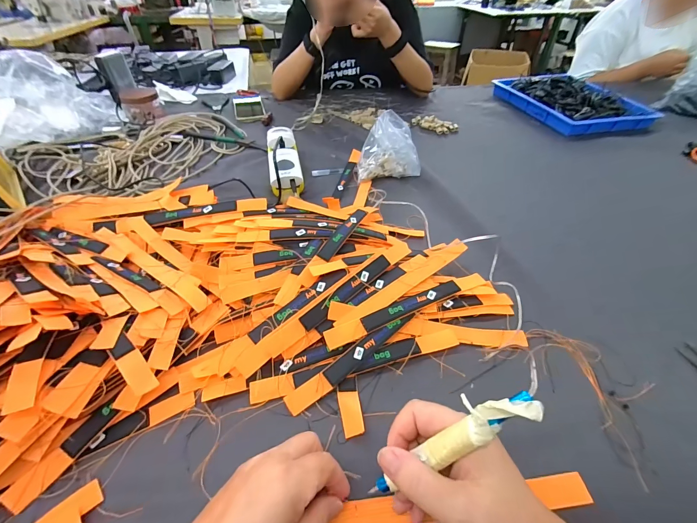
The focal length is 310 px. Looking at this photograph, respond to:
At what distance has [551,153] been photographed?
2.197 feet

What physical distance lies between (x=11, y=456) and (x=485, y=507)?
1.165 feet

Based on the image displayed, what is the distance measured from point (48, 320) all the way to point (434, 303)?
1.279 feet

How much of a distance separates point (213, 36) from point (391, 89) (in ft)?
6.274

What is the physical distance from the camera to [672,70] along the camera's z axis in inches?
40.47

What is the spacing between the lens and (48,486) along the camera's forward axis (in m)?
0.255

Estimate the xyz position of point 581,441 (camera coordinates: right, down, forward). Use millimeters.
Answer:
(210, 162, 283)

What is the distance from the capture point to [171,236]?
44.6cm

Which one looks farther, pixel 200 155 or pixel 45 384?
pixel 200 155

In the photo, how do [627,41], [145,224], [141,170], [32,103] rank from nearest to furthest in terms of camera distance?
[145,224]
[141,170]
[32,103]
[627,41]

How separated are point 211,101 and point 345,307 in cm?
83.8

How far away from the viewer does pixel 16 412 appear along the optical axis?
0.252 metres

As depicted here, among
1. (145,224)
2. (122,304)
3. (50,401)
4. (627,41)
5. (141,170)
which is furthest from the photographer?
(627,41)

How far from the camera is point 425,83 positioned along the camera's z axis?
86.9 centimetres

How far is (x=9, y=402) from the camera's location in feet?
0.827

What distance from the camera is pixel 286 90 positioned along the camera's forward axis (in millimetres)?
871

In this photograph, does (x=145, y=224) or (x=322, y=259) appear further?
(x=145, y=224)

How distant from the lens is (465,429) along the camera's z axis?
0.195 metres

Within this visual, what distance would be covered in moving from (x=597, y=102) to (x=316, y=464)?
1.077m

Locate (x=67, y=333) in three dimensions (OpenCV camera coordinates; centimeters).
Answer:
(-27.7, 7.1, 31.0)

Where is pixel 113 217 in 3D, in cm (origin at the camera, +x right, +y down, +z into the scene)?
(-36.1, -6.8, 48.3)

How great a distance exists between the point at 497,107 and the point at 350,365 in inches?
33.81

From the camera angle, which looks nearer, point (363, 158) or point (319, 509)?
point (319, 509)
